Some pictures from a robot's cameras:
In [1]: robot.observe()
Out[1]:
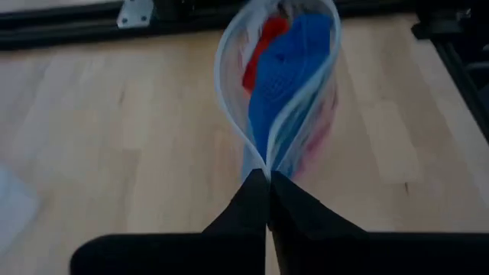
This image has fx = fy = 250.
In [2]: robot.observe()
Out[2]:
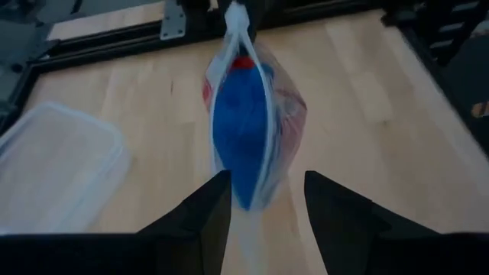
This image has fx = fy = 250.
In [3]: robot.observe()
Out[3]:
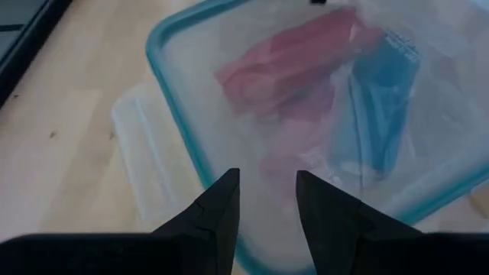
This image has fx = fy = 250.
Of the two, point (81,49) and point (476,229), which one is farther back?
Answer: Point (81,49)
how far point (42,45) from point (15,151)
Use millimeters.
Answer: 165 millimetres
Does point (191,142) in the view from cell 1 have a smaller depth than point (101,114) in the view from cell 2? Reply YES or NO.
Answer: YES
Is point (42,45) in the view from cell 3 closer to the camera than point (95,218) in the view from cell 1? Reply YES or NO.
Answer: NO
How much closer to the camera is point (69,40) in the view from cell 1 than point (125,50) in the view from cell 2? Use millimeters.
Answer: 116 millimetres
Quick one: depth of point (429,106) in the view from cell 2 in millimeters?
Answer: 360 millimetres
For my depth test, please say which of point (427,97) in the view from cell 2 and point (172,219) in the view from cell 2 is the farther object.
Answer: Point (427,97) in the view from cell 2
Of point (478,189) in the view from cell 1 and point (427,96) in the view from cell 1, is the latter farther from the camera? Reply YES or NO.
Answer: YES
